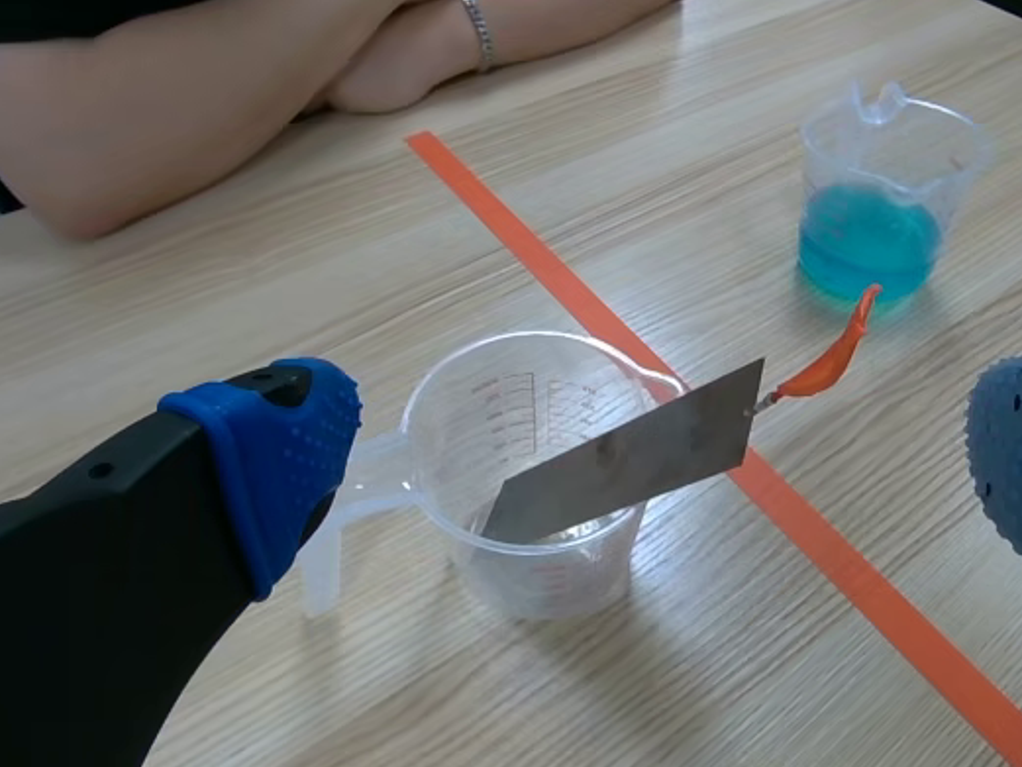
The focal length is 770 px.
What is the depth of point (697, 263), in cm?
45.7
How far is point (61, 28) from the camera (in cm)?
39.2
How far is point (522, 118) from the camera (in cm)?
55.5
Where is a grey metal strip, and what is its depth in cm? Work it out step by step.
Pixel: (636, 467)
Edge pixels: (614, 430), (646, 499)
Size in pixels = sqrt((646 - 614)^2 + (499 - 430)^2) = 76 px
Real size ≈ 2.3 cm
Depth = focal length * real size / size in pixels = 770 * 2.3 / 76 = 23.3 cm
